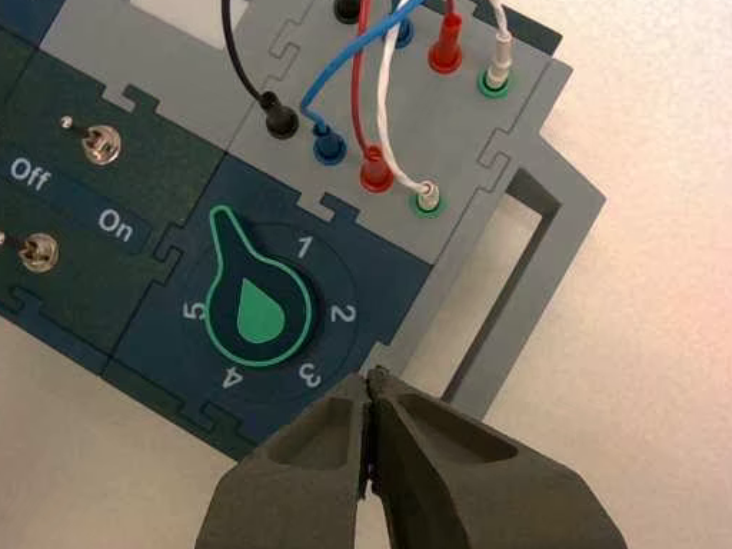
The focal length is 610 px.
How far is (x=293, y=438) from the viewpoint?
0.096 m

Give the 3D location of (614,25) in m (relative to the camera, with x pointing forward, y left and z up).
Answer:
(0.342, -0.136, 0.137)

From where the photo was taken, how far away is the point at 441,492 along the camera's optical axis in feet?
0.269

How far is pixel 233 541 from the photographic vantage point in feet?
0.227

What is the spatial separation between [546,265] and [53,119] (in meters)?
0.219

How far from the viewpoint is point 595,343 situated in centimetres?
33.0

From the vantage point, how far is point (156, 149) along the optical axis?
0.843 feet

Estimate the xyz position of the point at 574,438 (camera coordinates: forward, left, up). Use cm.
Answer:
(32.7, -11.0, -8.7)

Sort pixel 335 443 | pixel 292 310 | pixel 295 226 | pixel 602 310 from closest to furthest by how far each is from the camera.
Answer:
pixel 335 443 < pixel 292 310 < pixel 295 226 < pixel 602 310

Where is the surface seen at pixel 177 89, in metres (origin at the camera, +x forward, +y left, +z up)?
(0.259, 0.081, 0.080)

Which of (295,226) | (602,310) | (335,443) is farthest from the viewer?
(602,310)

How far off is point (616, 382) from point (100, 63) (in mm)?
298

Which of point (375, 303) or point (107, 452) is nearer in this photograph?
point (375, 303)

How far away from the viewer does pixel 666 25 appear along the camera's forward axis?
1.118ft

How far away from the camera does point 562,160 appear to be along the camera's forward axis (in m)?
0.250

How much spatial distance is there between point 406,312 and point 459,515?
17.4cm

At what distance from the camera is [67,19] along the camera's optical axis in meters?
0.263

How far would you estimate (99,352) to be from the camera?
25.2cm

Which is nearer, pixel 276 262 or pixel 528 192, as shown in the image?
pixel 276 262

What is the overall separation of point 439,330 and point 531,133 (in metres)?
0.117

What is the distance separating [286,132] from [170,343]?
10.1 centimetres

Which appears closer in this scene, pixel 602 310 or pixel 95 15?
pixel 95 15

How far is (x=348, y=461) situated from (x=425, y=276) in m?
0.164
